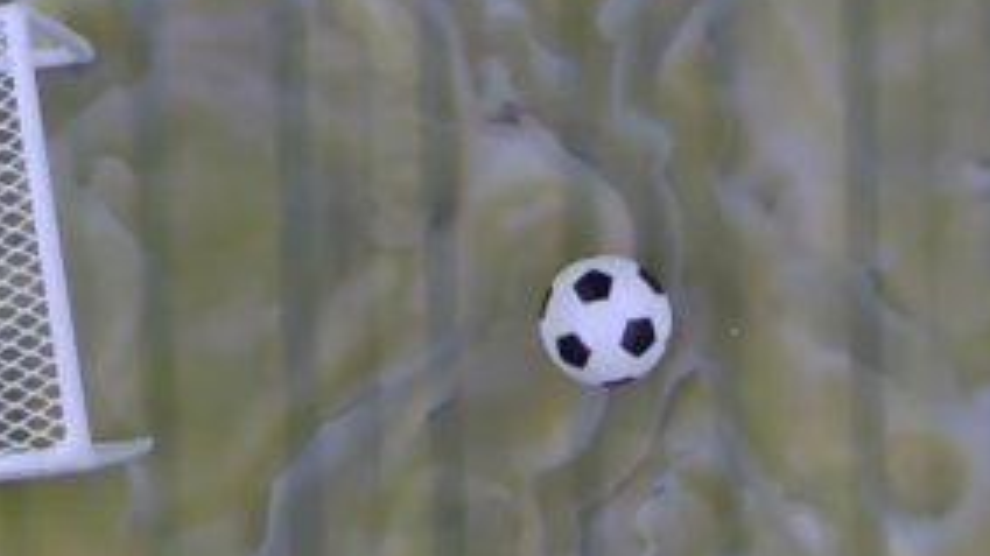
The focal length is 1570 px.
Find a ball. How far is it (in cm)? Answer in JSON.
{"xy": [606, 309], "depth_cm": 41.2}
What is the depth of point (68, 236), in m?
0.44
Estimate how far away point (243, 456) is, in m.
0.45
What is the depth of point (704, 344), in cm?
44.5
